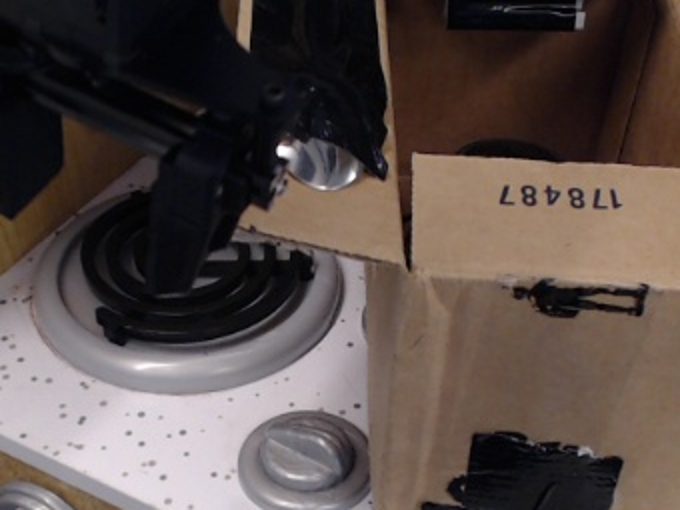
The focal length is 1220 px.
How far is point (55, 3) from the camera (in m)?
0.264
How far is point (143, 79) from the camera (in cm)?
27.0
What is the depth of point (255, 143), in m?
0.288
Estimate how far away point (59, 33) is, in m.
0.270
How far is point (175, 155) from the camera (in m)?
0.282
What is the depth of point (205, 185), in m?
0.279
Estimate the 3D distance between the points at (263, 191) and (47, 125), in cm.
7.8
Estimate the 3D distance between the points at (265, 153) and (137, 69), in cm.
3.4
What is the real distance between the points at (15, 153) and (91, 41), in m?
0.061
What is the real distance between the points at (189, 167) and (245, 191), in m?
0.016
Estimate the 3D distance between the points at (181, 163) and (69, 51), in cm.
3.4
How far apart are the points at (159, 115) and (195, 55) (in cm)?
2.0
